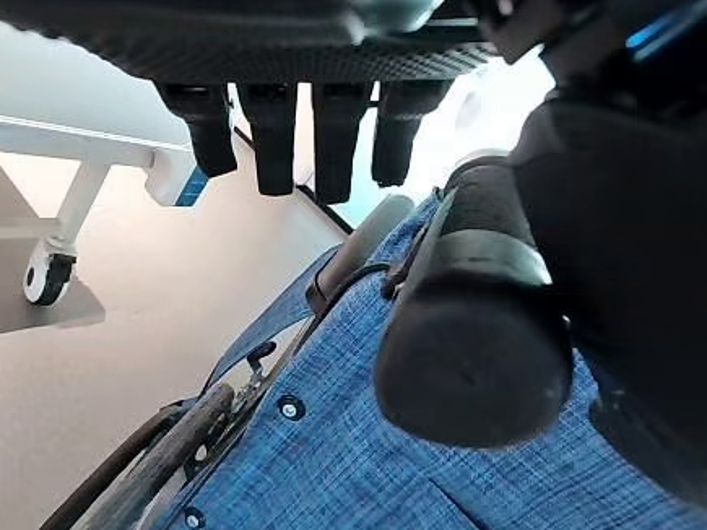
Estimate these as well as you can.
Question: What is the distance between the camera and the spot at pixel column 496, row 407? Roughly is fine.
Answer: About 0.07 m.

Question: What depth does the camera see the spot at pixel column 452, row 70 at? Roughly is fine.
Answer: About 0.09 m.

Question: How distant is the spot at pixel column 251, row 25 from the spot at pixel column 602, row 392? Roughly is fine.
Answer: About 0.08 m.

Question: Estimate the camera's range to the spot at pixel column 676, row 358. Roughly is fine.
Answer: About 0.07 m.

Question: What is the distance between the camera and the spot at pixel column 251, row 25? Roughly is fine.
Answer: About 0.06 m.

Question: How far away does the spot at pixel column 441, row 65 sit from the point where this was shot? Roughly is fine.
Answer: About 0.09 m.

